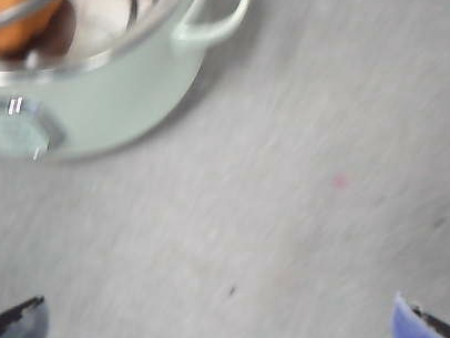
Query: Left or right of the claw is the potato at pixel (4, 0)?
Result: I'd say left.
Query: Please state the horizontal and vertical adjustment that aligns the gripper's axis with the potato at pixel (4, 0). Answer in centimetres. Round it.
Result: Move the gripper 15 centimetres to the left and 8 centimetres up.
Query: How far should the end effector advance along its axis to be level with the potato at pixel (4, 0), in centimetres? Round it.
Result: Approximately 25 centimetres.
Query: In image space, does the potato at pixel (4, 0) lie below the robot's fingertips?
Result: No.
